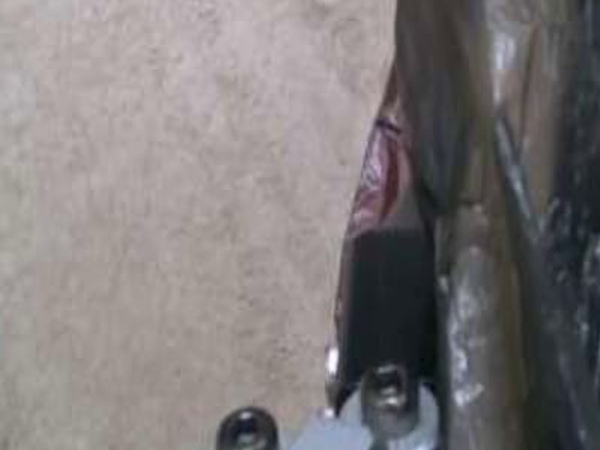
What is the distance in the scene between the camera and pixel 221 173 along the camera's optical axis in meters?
0.56

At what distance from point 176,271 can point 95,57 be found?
0.17 meters

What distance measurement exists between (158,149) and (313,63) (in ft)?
0.42

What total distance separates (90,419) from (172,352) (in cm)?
6.0

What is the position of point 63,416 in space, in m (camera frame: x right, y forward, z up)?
(-0.154, 0.509, -0.094)

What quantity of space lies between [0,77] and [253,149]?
8.63 inches

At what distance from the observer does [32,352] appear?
528mm

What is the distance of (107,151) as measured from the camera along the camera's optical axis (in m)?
0.58

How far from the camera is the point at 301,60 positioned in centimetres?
58.1

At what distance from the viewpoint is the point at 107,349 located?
0.52 meters

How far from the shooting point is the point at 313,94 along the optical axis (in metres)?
0.57

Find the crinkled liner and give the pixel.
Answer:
[548, 89]

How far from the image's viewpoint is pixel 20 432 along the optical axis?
20.09 inches

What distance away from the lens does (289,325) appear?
50.4cm

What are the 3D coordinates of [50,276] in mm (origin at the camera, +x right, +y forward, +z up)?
(-175, 546, -27)
